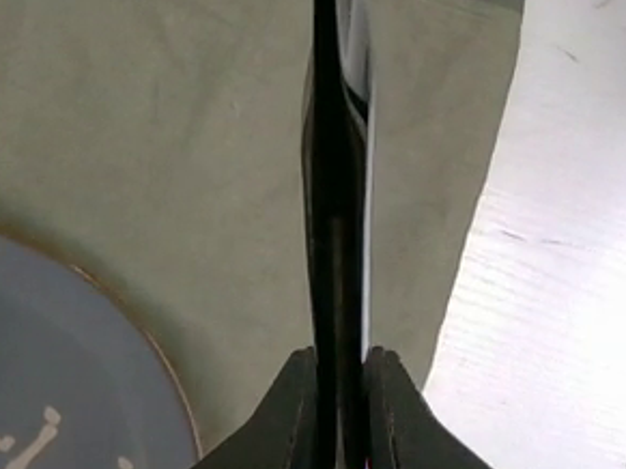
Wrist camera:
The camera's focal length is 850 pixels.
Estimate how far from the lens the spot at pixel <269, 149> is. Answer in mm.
It's about 331 millimetres away.
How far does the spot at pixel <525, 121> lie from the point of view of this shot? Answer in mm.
Maybe 360 millimetres.
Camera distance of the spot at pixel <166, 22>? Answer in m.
About 0.322 metres.
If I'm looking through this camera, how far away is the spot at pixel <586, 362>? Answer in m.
Somewhere near 0.370 metres.
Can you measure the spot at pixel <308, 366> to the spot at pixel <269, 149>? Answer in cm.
I'd say 20.8 centimetres.
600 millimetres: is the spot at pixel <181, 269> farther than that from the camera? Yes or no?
No.
